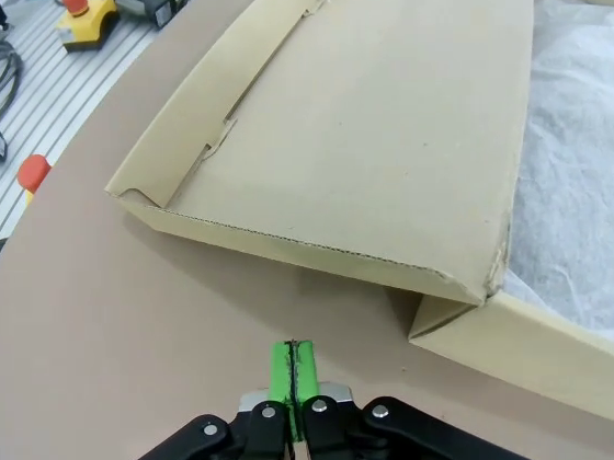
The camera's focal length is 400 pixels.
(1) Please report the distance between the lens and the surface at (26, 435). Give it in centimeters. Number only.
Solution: 20.0
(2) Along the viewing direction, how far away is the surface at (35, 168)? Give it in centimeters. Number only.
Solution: 32.3
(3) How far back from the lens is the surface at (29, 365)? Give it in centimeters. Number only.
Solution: 22.0
